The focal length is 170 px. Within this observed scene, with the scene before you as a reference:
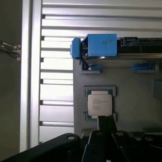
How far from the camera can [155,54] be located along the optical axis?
15.5 cm

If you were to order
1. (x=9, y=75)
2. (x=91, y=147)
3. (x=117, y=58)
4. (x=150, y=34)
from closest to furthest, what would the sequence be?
(x=91, y=147) < (x=117, y=58) < (x=150, y=34) < (x=9, y=75)

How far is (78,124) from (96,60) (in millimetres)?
164

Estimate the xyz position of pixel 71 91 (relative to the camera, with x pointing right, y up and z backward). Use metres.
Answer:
(-0.018, -0.020, -0.318)

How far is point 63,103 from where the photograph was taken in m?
0.322

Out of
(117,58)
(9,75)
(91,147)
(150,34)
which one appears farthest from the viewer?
(9,75)

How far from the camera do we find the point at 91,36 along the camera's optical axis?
0.498ft

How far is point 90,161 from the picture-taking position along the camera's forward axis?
0.078m

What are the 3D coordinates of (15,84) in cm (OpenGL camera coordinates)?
(-43.0, -2.3, -115.3)

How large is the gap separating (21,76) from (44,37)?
84 millimetres

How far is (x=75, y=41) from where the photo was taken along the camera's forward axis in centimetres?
14.6

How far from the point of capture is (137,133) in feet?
0.995

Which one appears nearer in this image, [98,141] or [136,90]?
[98,141]

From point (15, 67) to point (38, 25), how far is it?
0.902 metres

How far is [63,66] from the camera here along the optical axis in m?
0.317

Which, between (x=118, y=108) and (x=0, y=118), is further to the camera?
(x=0, y=118)

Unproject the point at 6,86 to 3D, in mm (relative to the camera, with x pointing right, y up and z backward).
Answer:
(-492, -38, -1161)

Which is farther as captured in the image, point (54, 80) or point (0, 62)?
point (0, 62)

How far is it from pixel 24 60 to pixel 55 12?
0.107 m

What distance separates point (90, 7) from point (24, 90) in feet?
0.644

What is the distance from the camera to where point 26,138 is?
0.328m

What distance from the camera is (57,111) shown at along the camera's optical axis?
0.324m

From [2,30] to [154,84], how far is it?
43.48 inches
